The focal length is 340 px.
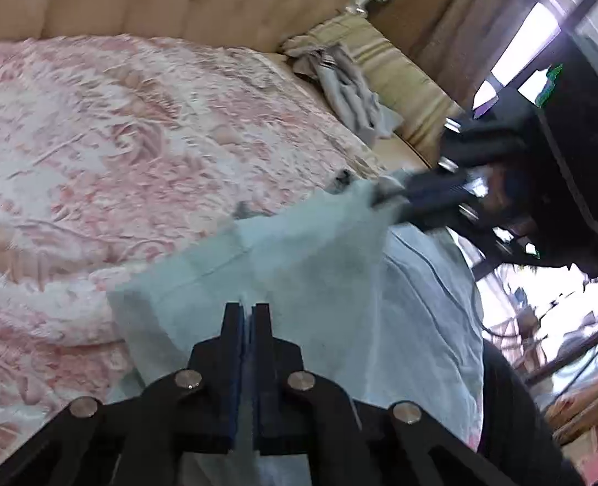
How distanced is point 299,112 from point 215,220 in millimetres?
286

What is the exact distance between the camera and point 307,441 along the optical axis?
2.63 inches

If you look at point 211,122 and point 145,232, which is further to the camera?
point 211,122

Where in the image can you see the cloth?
(302,266)

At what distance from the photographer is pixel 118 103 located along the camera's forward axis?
0.214m

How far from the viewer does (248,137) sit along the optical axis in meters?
0.310

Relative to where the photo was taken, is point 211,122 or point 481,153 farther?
point 211,122

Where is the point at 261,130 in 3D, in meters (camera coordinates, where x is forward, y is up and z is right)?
(0.336, 0.117, -0.036)

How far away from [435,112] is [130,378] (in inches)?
34.27

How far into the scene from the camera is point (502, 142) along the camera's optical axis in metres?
0.173

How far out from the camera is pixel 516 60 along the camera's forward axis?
0.964 metres

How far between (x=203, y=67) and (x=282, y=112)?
0.380 feet

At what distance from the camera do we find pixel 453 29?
3.140ft

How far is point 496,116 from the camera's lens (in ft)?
0.568

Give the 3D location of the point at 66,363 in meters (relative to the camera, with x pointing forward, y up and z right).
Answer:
(0.106, -0.050, -0.091)

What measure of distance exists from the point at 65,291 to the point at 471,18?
1346 mm

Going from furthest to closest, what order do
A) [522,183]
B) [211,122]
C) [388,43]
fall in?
[388,43]
[211,122]
[522,183]

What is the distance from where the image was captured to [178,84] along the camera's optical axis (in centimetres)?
28.6

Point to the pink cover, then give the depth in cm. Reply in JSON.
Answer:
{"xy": [0, 161], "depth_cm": 13.2}
